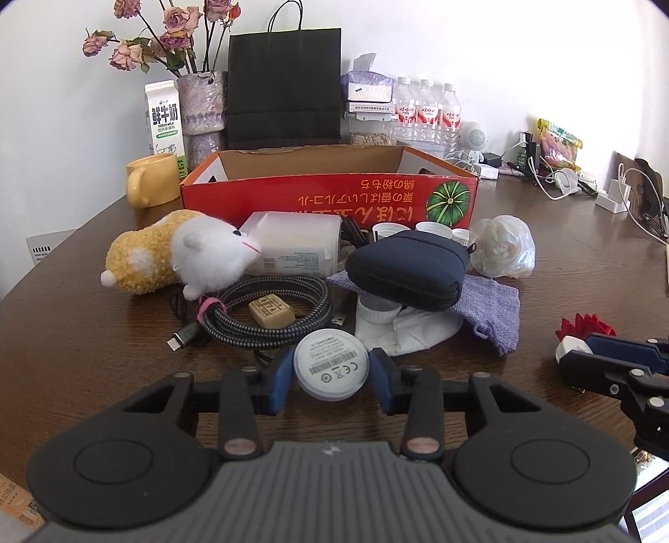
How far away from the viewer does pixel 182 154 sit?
600 mm

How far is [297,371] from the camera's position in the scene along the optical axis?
0.144 meters

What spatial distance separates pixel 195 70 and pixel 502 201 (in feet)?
2.277

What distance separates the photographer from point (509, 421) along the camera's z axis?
6.2cm

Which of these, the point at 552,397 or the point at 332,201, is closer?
the point at 552,397

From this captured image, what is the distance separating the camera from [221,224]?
0.215m

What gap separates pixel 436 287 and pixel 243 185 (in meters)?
0.204

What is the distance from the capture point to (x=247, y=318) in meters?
0.219

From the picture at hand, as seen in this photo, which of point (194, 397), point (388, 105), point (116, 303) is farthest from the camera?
point (388, 105)

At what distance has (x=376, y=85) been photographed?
56.5 centimetres

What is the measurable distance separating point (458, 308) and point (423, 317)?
0.024 metres

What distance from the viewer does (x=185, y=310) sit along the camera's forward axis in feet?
0.670

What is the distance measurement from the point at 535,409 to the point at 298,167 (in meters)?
0.491

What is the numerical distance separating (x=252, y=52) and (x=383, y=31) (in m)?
0.331

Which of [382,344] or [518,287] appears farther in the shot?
[518,287]

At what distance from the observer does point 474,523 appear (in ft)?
0.116

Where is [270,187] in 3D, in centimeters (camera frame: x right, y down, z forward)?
(-5.9, -8.7, 28.5)

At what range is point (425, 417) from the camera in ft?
0.235

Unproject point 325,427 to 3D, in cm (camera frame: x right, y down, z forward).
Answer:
(-0.4, 7.6, 14.6)

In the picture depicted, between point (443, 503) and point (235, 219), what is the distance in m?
0.296

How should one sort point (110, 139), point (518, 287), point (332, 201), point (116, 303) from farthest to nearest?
point (110, 139)
point (332, 201)
point (518, 287)
point (116, 303)

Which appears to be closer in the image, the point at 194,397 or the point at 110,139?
the point at 194,397

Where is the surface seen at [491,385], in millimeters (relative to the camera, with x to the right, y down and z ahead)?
(49, 33, 84)
